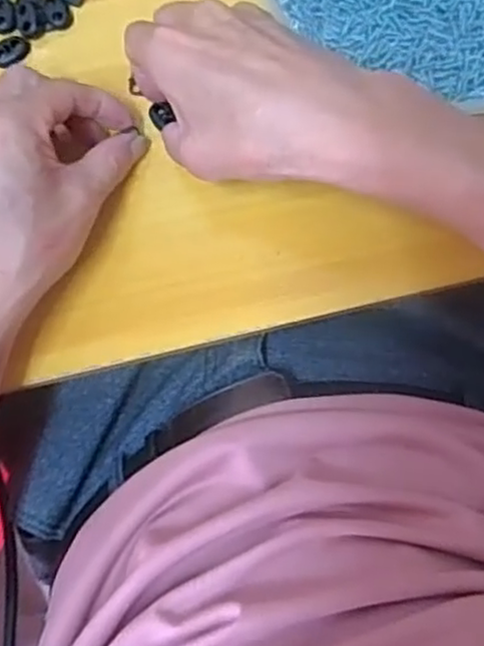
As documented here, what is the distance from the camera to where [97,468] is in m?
0.400

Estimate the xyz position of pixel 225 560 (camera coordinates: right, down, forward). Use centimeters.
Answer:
(-0.6, 10.2, 30.3)

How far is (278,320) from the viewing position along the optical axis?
1.218 feet

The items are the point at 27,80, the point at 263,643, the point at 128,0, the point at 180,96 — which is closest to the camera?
the point at 263,643

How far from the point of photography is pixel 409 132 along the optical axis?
0.278m

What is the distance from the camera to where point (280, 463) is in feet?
1.053

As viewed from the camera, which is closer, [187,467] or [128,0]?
[187,467]

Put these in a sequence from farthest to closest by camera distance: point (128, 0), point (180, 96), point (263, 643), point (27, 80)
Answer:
point (128, 0)
point (27, 80)
point (180, 96)
point (263, 643)

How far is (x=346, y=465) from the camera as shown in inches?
12.55

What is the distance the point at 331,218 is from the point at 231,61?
0.357ft

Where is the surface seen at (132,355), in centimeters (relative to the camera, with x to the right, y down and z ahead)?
(-5.7, 1.6, 37.3)

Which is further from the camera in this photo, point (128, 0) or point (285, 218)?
point (128, 0)

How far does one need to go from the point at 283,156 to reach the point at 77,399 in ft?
0.628

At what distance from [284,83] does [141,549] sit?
21.7 centimetres

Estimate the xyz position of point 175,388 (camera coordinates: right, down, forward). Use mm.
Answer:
(-36, 36, 389)

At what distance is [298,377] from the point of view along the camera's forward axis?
372 mm

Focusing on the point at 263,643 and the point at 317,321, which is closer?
the point at 263,643

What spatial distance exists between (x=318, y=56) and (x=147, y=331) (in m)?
0.170

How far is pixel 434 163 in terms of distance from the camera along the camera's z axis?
0.911ft

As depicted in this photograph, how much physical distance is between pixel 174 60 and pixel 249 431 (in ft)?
0.573

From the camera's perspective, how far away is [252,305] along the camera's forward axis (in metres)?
0.378

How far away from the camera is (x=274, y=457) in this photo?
32.2 cm

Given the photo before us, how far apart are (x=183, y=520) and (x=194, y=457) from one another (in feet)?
0.092
